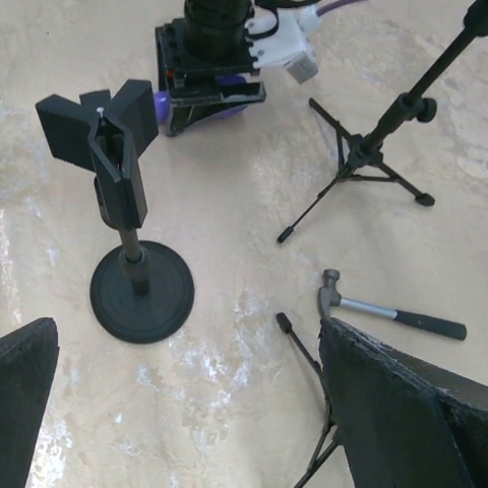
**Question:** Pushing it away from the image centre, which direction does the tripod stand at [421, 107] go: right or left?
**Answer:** right

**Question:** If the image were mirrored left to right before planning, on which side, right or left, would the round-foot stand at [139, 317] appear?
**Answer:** right

